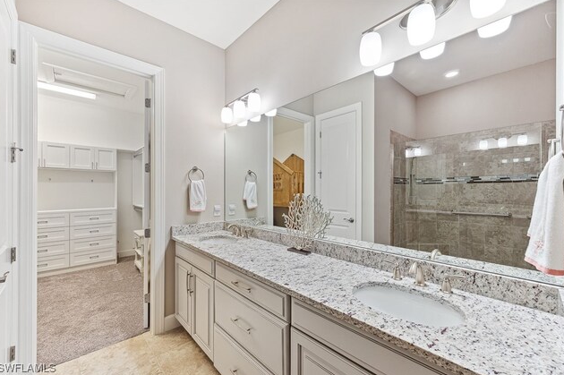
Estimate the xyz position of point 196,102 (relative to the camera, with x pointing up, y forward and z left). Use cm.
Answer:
(86, 240, 86)

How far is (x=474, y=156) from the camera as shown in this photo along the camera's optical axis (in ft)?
3.48

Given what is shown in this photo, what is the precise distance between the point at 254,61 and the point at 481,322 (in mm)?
2388

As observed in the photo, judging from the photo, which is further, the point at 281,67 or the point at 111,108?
the point at 111,108

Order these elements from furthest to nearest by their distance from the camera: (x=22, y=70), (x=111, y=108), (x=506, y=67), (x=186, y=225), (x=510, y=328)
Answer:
(x=111, y=108)
(x=186, y=225)
(x=22, y=70)
(x=506, y=67)
(x=510, y=328)

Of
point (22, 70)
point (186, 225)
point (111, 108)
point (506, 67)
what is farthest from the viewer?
point (111, 108)

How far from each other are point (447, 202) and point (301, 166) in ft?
3.18

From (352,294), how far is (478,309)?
0.44 m

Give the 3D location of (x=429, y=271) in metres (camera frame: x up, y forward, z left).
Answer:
(-0.39, 1.12, -0.69)

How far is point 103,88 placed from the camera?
346cm

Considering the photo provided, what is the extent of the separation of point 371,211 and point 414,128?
1.68 ft

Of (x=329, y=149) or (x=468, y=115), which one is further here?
(x=329, y=149)

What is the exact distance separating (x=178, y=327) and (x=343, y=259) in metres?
1.77

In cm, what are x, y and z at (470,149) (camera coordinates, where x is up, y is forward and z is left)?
(17, 107, -84)

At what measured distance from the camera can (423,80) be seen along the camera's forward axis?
48.8 inches

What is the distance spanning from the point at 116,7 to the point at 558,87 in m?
2.81

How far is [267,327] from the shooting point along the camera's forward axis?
117 centimetres

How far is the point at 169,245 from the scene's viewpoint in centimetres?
220

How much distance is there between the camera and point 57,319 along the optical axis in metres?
2.28

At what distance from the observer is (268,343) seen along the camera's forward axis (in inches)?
45.7

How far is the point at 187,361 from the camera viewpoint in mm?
1775

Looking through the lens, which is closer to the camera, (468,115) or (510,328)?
(510,328)

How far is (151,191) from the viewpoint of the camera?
215 centimetres
